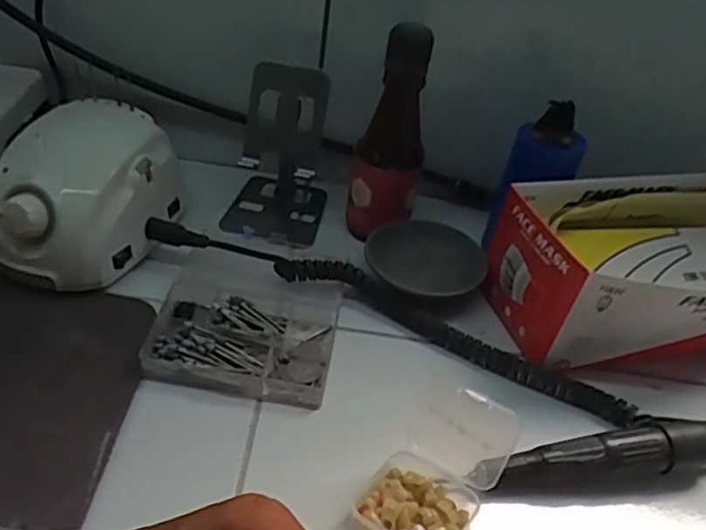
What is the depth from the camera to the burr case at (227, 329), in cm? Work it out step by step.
Opposite edges: (155, 317), (333, 351)
Real span across the view ≈ 12.2 cm
Span in pixels = √((333 − 155)² + (351 − 317)²) = 181 px
Focal length ≈ 680 px
Depth = focal length × real span ÷ span in pixels = 680 × 12.2 ÷ 181 = 45.8 cm
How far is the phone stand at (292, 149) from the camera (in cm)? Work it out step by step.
Opposite edges: (305, 68), (266, 240)
Real span across the view ≈ 13.8 cm
Span in pixels = √((305 − 266)² + (240 − 68)²) = 176 px
Depth = focal length × real span ÷ span in pixels = 680 × 13.8 ÷ 176 = 53.3 cm
